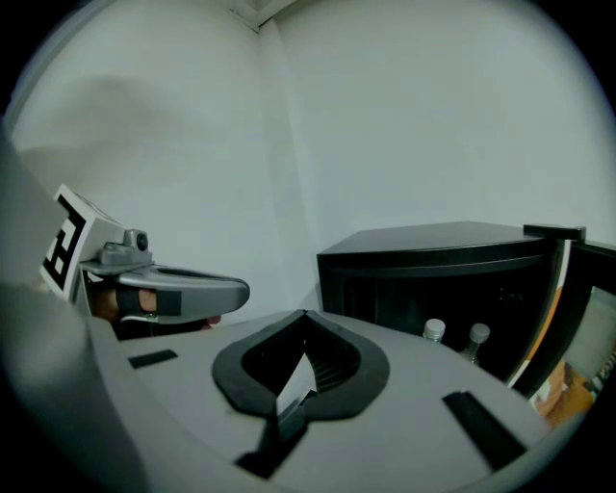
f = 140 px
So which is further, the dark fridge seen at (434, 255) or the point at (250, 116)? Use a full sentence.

Given the dark fridge seen at (434, 255) and the point at (250, 116), the farther one from the lens is the point at (250, 116).

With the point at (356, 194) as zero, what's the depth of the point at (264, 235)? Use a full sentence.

The distance from the camera to the point at (264, 235) minus the distance to the point at (356, 194) comes out to 79 mm.

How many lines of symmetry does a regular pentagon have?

A regular pentagon has five lines of symmetry.

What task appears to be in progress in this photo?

Accessing bottles in an open cabinet

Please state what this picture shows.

The picture shows a wide-angle view over a grey gripper, with a second gripper-like device on the left and an open black cabinet resembling a small fridge on the right.

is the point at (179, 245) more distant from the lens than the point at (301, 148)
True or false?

False

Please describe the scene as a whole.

A fisheye camera looks over a grey gripper towards the corner of a room with pale, plain walls. On the right, a black fridge-like cabinet stands open with two capped bottles visible. On the left is another grey device bearing a black-and-white marker, with part of a person's hand visible.

